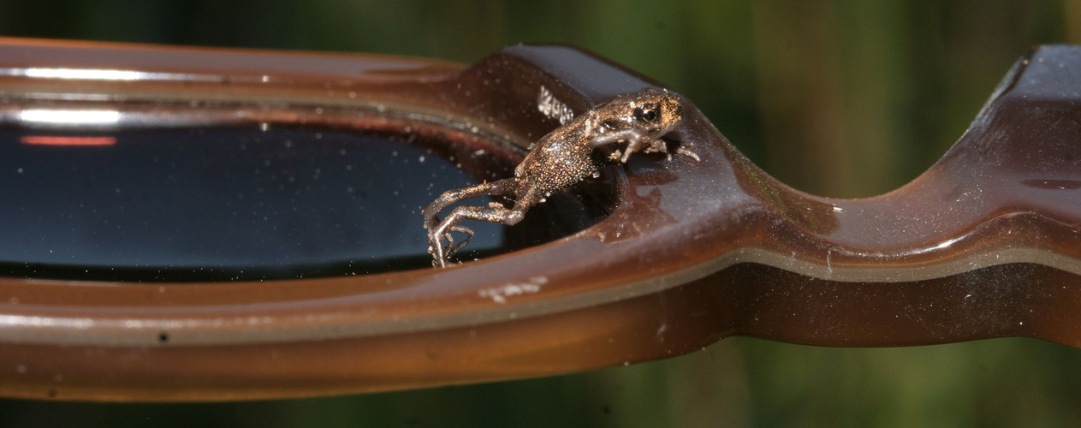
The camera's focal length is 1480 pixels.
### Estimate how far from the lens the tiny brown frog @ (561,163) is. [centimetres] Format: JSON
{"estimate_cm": 8.3}

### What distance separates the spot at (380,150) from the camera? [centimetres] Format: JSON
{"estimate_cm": 9.8}

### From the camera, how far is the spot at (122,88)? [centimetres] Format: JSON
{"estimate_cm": 10.2}

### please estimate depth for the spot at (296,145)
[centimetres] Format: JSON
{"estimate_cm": 9.9}

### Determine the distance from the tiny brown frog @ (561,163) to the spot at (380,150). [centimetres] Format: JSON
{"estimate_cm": 1.8}

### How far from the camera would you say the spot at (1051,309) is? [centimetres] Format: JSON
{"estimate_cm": 7.7}

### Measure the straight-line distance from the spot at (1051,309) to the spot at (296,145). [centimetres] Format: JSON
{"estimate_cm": 4.9}

